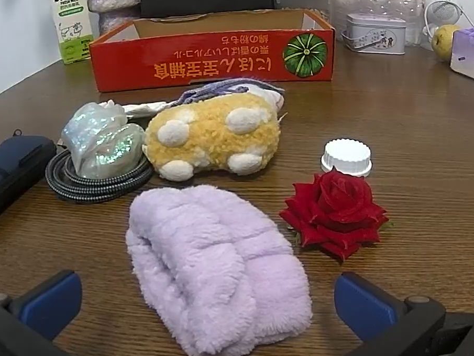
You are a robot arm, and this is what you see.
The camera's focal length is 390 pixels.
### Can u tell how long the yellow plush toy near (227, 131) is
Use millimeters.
Looks like 100 mm.

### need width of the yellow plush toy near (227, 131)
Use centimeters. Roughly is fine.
I'd say 5 cm.

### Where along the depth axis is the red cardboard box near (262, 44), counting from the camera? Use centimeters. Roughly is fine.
Somewhere near 47 cm.

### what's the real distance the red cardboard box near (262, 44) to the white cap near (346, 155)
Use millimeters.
My estimate is 243 mm.

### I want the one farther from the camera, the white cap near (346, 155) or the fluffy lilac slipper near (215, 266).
The white cap, it's more distant.

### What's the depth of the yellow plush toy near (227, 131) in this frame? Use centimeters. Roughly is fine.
It's 28 cm away.

